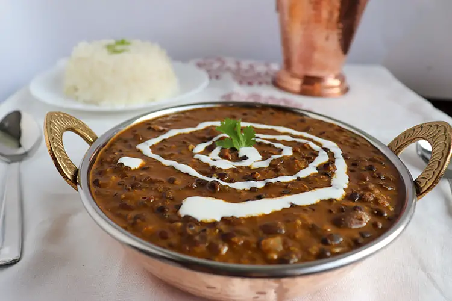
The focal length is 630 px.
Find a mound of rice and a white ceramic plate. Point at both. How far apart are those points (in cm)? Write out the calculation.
Mound of rice: at (119, 73), depth ≈ 56.4 cm
White ceramic plate: at (58, 97), depth ≈ 55.6 cm
Gap in the image plane ≈ 5.7 cm
Depth gap = 56.4 - 55.6 = 0.8 cm
Total distance = √(gap in the image plane² + depth gap²) = √(5.7² + 0.8²) = 5.8 cm
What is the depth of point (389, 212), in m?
0.374
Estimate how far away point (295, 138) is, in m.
0.449
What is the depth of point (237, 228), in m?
0.355
